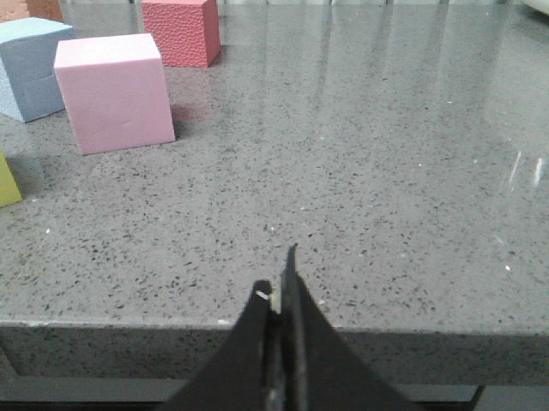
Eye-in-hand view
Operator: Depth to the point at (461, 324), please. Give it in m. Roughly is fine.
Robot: 0.17 m.
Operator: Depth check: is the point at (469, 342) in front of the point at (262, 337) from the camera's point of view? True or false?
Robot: False.
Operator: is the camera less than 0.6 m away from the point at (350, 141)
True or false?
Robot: True.
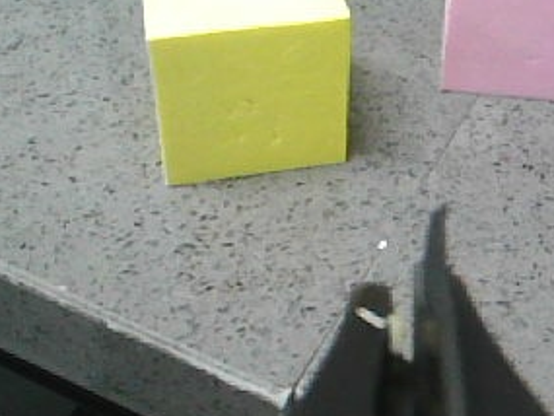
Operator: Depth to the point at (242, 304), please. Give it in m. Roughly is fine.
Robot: 0.29 m.
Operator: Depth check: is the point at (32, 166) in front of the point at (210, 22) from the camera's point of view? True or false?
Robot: False.
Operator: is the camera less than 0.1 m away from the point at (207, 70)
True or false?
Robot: False.
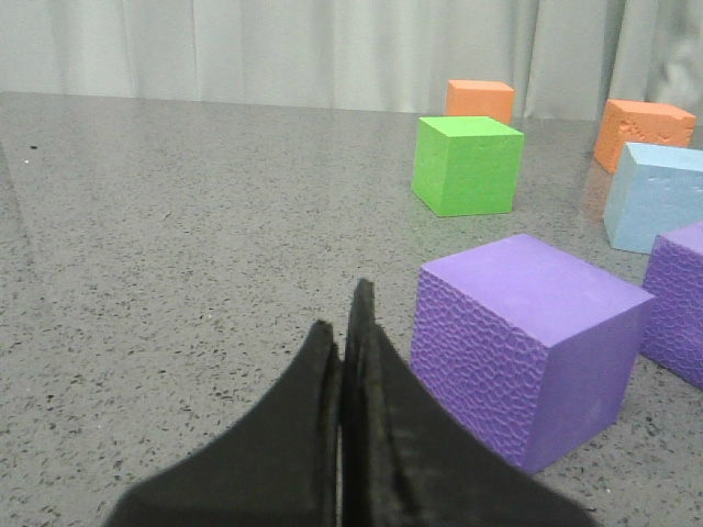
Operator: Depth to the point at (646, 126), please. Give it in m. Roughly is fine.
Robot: 0.50 m.
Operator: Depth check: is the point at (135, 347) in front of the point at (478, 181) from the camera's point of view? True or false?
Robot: True.
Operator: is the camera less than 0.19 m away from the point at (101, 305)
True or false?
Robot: False.
